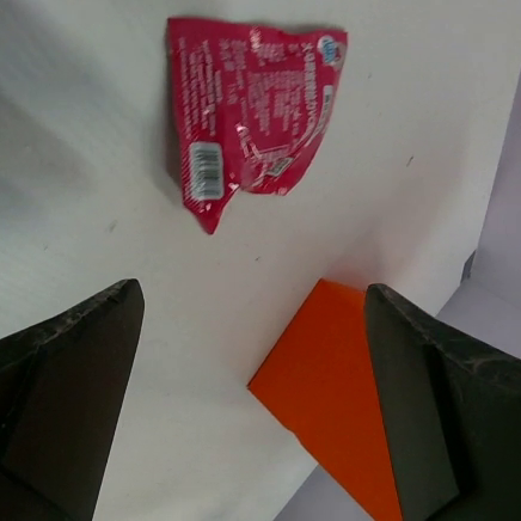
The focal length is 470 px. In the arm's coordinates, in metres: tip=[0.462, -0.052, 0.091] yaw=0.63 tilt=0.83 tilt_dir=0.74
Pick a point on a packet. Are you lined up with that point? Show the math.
Packet: pixel (255, 87)
Spot straight below the gripper: (124, 194)
Offset right in the image ≈ 0.059 m
Offset up in the image ≈ 0.028 m
Image right, in the arm's axes = (cos(yaw), sin(yaw)) = (cos(0.63), sin(0.63)) = (0.808, 0.589)
Image up, in the arm's axes = (-sin(yaw), cos(yaw)) = (-0.589, 0.808)
Move = offset right × image right + offset up × image up = 0.059 × (0.808, 0.589) + 0.028 × (-0.589, 0.808) = (0.031, 0.057) m
Goal = tip + move = (0.462, -0.052) + (0.031, 0.057) = (0.493, 0.005) m
Distance to move = √(0.031² + 0.057²) = 0.065 m
Lined up (within 0.02 m)? 0.065 ≥ 0.02, so no
